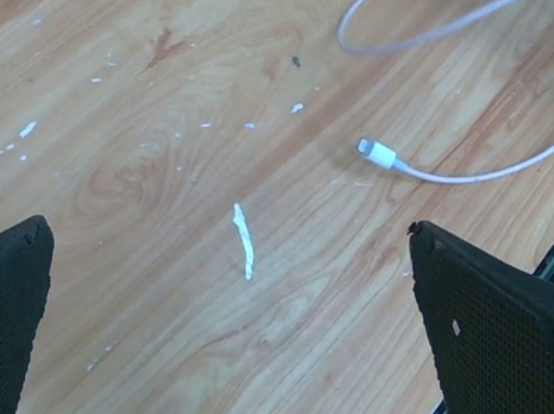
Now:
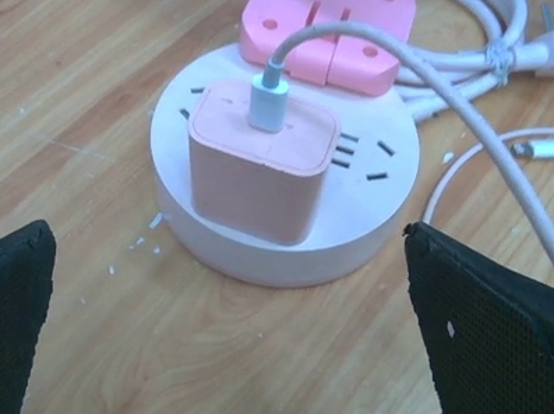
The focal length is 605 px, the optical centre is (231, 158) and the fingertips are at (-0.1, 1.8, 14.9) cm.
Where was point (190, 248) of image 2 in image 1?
[57, 159]
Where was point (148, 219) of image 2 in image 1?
[20, 128]
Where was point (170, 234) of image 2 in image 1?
[38, 146]
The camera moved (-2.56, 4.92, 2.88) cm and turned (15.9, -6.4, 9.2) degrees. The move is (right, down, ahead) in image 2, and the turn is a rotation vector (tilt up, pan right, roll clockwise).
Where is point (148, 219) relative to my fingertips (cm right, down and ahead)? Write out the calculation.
In image 1: (20, 128)
Lens distortion: small
Without the rotation = (20, 128) rotated by (-15.9, 6.4, -9.2) degrees = (99, 325)
Shift in y = 325 - 219 = 106 px
Pixels from centre = 325 - 158 = 167 px
Depth = (focal length * move down - pixels from centre * move ahead) / shift = (605 * 4.92 - 167 * 2.88) / 106 = (2976.6 - 480.96) / 106 = 2495.64 / 106 = 23.5 cm
Right of the camera = (x - centre x) * depth / focal length = (148 - 231) * 23.5 / 605 = -3.2 cm
Down from the camera = (y - centre y) * depth / focal length = (219 - 158) * 23.5 / 605 = 2.4 cm
From the fingertips = (right, down, depth) - fingertips = (-3.2, 2.4, 23.5) - (-0.1, 1.8, 14.9) = (-3.1, 0.6, 8.6) cm
Between the fingers? no
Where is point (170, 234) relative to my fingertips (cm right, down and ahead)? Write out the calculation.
In image 1: (38, 146)
Lens distortion: small
Without the rotation = (38, 146) rotated by (-15.9, 6.4, -9.2) degrees = (118, 341)
Shift in y = 341 - 234 = 107 px
Pixels from centre = 341 - 158 = 183 px
Depth = (focal length * move down - pixels from centre * move ahead) / shift = (605 * 4.92 - 183 * 2.88) / 107 = (2976.6 - 527.04) / 107 = 2449.56 / 107 = 22.9 cm
Right of the camera = (x - centre x) * depth / focal length = (170 - 231) * 22.9 / 605 = -2.3 cm
Down from the camera = (y - centre y) * depth / focal length = (234 - 158) * 22.9 / 605 = 2.9 cm
From the fingertips = (right, down, depth) - fingertips = (-2.3, 2.9, 22.9) - (-0.1, 1.8, 14.9) = (-2.2, 1.1, 8.0) cm
Between the fingers? no
